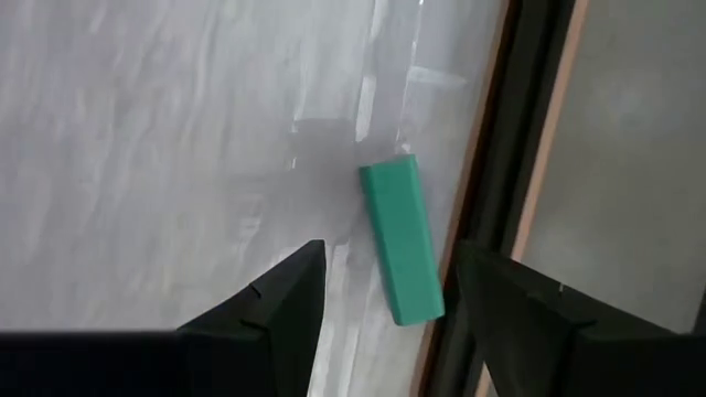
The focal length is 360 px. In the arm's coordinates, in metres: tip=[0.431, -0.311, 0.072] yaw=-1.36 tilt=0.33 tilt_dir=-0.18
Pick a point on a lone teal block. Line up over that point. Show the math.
Lone teal block: pixel (403, 239)
Where the gripper would land: (355, 228)
Gap right in the image ≈ 0.020 m
Gap up in the image ≈ -0.003 m
Image right, in the arm's axes = (cos(yaw), sin(yaw)) = (cos(-1.36), sin(-1.36)) = (0.209, -0.978)
Image up, in the arm's axes = (-sin(yaw), cos(yaw)) = (0.978, 0.209)
Move = gap right · image right + gap up · image up = 0.020 · (0.209, -0.978) + (-0.003) · (0.978, 0.209) = (0.001, -0.020) m
Target = tip + move = (0.431, -0.311) + (0.001, -0.020) = (0.432, -0.331) m
Distance to move = √(0.001² + (-0.020)²) = 0.02002 m
Lined up to begin with (within 0.02 m)? 0.02002 ≥ 0.02, so no
